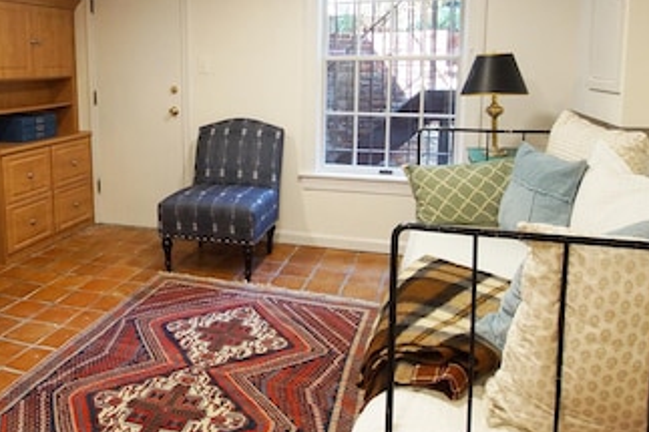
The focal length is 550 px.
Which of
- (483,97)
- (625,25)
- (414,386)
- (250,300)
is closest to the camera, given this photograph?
(414,386)

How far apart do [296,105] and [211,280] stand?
4.82 ft

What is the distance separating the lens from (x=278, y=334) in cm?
298

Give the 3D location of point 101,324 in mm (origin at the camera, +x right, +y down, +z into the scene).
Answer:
(-1216, 585, 2935)

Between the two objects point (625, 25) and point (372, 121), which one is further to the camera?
point (372, 121)

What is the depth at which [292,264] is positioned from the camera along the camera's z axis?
13.1 feet

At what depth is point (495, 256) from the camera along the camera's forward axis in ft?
8.68

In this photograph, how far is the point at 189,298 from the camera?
10.9ft

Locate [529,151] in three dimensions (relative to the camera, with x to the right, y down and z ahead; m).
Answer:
(0.98, -0.35, 3.00)

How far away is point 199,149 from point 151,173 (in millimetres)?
646

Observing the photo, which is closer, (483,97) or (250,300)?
(250,300)

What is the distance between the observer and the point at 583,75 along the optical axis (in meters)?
3.59

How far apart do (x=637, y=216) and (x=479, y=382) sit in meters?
0.93

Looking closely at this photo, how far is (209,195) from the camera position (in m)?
3.72

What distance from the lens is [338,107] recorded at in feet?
14.0

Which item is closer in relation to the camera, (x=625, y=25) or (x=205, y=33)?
(x=625, y=25)

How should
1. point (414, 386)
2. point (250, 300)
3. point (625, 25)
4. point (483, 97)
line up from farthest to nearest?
1. point (483, 97)
2. point (250, 300)
3. point (625, 25)
4. point (414, 386)

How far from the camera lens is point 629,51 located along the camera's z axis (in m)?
2.78

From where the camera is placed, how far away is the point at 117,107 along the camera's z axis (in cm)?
445

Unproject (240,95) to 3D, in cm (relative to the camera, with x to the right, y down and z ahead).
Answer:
(-68, -96, 424)

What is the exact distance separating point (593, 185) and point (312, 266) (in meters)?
1.96

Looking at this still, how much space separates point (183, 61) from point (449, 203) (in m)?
2.40

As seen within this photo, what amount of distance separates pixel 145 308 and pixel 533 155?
2.20 m
